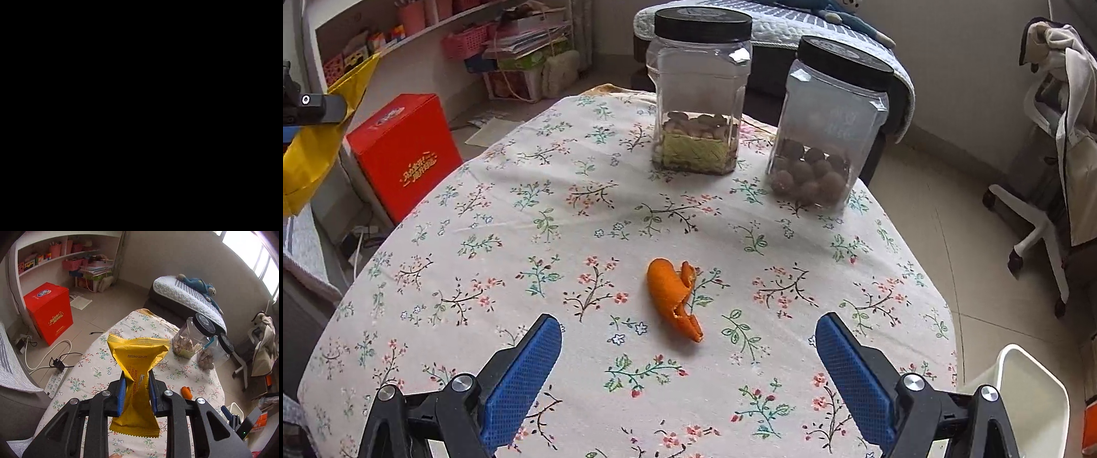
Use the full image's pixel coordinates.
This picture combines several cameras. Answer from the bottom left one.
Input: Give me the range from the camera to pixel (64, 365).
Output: Its depth is about 49.0 centimetres.
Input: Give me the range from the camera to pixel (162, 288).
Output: Its depth is about 54.9 centimetres.
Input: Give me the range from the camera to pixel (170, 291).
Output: Its depth is about 54.1 centimetres.
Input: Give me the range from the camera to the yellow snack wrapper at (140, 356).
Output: Its depth is about 11.5 centimetres.
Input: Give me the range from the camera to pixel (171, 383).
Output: Its depth is about 32.7 centimetres.
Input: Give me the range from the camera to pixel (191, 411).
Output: Its depth is about 6.3 centimetres.
